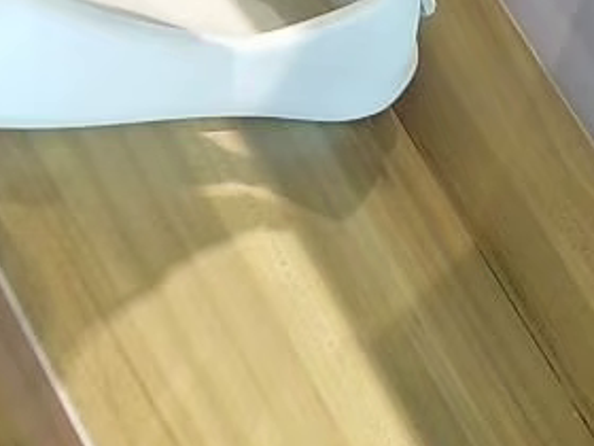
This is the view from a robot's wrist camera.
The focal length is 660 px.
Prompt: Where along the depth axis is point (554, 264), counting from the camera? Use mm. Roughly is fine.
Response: 393

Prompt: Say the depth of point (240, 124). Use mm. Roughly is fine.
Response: 270

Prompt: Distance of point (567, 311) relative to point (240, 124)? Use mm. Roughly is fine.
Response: 246

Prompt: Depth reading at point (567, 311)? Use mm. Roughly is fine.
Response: 396

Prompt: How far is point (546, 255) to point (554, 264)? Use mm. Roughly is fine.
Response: 7

